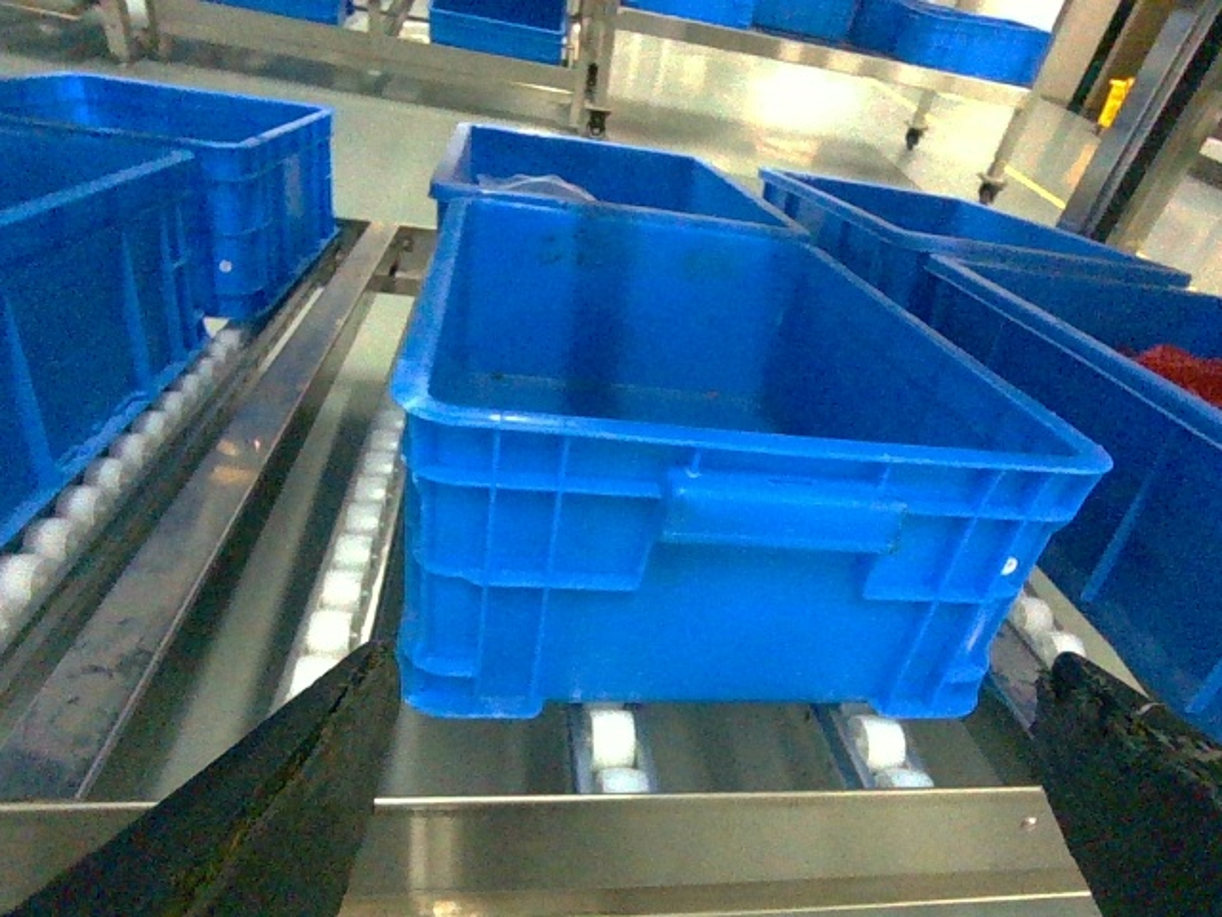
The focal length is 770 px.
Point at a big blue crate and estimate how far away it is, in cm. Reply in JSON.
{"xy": [711, 476], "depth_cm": 32.0}
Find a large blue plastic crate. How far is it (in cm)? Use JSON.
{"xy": [104, 243], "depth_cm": 52.2}
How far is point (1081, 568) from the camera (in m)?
0.574
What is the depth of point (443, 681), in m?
0.370
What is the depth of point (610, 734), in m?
0.383
